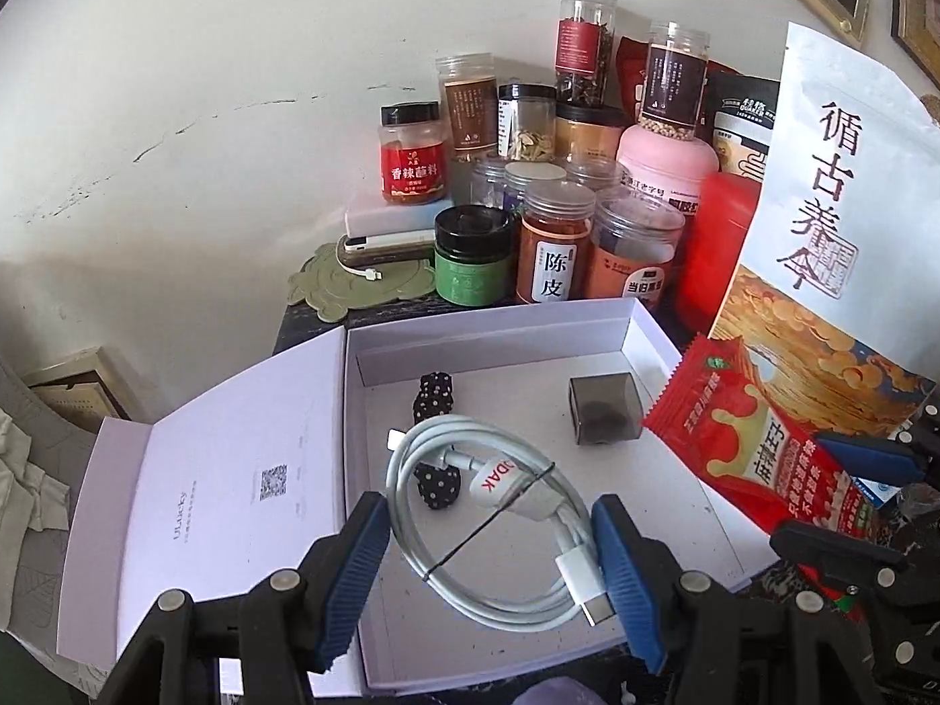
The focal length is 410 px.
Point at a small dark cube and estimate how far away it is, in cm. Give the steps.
Position in the image: (601, 407)
Edges: (603, 375), (610, 444)
Size in pixels = sqrt((610 - 603)^2 + (444 - 375)^2) = 69 px
Actual size: about 4.9 cm
Distance from the camera = focal length * actual size / size in pixels = 410 * 4.9 / 69 = 29.1 cm
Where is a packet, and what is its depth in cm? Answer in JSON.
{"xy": [752, 451], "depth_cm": 12.7}
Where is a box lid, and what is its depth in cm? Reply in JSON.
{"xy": [228, 484], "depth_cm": 20.7}
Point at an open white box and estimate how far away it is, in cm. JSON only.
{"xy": [497, 316], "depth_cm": 29.9}
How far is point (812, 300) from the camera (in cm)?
18.7
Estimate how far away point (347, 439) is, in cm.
21.9
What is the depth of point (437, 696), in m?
0.170
